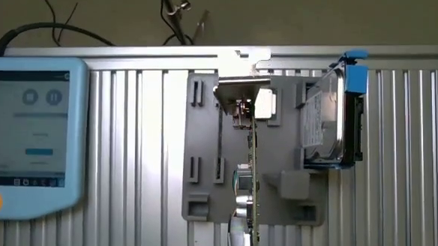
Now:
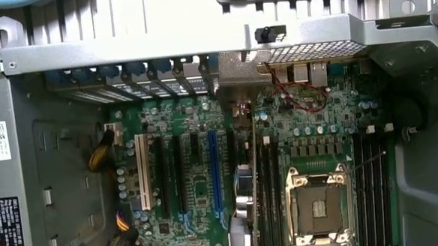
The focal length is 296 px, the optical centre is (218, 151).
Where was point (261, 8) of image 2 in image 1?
[218, 226]
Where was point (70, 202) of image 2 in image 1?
out of view
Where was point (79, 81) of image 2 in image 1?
out of view
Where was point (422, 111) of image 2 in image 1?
out of view
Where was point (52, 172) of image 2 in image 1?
out of view
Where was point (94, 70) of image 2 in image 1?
out of view
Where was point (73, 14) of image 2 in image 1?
[68, 215]
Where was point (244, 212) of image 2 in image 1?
moved
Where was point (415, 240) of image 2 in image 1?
out of view
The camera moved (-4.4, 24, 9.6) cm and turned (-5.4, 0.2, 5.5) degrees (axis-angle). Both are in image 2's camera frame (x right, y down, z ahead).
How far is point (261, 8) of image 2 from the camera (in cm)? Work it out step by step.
In image 1: (218, 226)
Lens distortion: small
With the camera's turn undone = (218, 226) rotated by (5.4, -0.2, -5.5) degrees = (223, 197)
Shift in y = 197 - 8 = 189 px
Pixels from centre = 197 - 151 = 46 px
Depth = (focal length · move down - pixels from centre · move ahead) / shift = (296 · 24 - 46 · 9.6) / 189 = (7104 - 441.6) / 189 = 6662.4 / 189 = 35.3 cm
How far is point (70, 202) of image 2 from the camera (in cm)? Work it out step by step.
In image 1: out of view, so can't triangulate
Depth ≈ 25.6 cm
